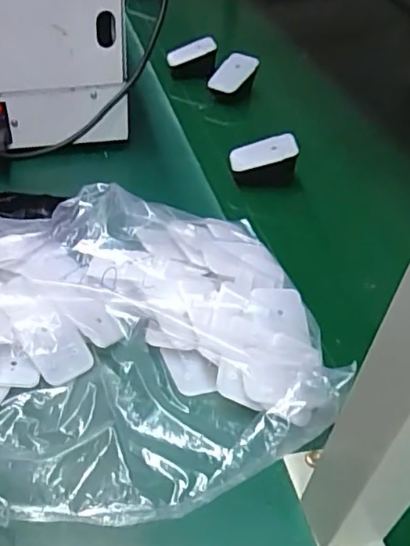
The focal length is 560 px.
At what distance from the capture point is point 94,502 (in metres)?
0.33

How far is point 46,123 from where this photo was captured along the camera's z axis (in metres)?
0.65

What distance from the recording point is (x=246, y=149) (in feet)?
2.18

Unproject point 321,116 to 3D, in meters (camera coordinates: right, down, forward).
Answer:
(0.144, -0.198, 0.812)

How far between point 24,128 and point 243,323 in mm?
380

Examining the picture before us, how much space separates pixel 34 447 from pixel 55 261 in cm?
16.6

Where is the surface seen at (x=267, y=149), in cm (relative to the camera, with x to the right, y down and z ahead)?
(6.1, -12.8, 65.3)

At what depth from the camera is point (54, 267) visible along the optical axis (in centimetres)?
46.1

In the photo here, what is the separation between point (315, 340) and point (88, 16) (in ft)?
1.31

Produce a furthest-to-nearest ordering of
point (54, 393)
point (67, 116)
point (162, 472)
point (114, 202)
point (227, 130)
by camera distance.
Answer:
point (227, 130)
point (67, 116)
point (114, 202)
point (54, 393)
point (162, 472)

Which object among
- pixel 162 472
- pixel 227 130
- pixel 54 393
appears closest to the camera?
pixel 162 472

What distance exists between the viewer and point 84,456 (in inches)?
13.78

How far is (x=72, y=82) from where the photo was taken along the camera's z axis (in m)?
0.63

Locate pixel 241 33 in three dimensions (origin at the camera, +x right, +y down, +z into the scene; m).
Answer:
(0.064, -0.513, 1.356)

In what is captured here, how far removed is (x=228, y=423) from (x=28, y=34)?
448 millimetres

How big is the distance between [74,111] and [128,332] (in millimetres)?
319

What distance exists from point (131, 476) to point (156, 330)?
125 mm

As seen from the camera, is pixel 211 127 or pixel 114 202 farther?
pixel 211 127

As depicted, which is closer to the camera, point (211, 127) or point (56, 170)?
point (56, 170)

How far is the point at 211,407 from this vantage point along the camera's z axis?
15.97 inches

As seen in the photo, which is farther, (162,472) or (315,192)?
(315,192)

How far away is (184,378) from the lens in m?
0.42

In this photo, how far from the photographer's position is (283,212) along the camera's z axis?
0.67 m
